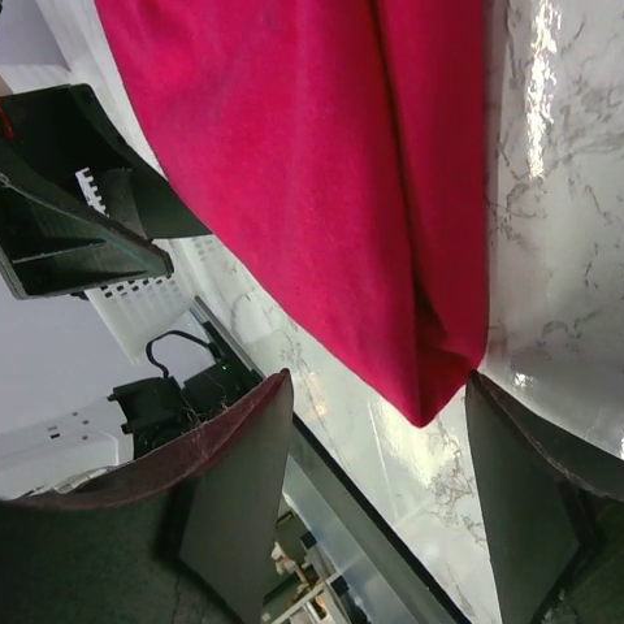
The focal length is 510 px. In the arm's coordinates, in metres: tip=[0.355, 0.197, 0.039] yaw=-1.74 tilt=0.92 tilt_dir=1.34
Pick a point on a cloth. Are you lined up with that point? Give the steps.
Cloth: at (313, 126)
Going straight down, the gripper lands at: (380, 383)
Offset right in the image: about -0.022 m
Offset up in the image: about 0.070 m
Image right, in the arm's axes = (cos(yaw), sin(yaw)) = (cos(-1.74), sin(-1.74)) = (-0.168, -0.986)
Image up, in the arm's axes = (-sin(yaw), cos(yaw)) = (0.986, -0.168)
Move = offset right * image right + offset up * image up = -0.022 * (-0.168, -0.986) + 0.070 * (0.986, -0.168) = (0.073, 0.010) m
Goal = tip + move = (0.355, 0.197) + (0.073, 0.010) = (0.428, 0.207) m
Length of the move = sqrt(0.073^2 + 0.010^2) = 0.074 m
Lined up (within 0.02 m)? 0.074 >= 0.02, so no
